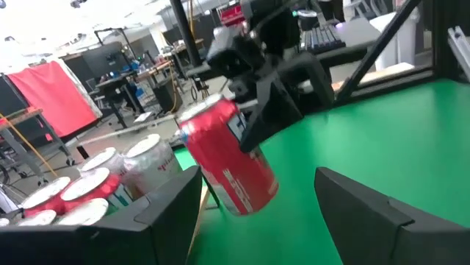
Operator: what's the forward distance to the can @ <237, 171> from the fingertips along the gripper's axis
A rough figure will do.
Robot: Approx. 105 mm.
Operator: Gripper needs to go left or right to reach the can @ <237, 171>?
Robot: I'm going with left.
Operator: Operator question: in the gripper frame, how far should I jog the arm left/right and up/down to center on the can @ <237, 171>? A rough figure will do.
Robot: It's 10 mm to the left and 55 mm down.
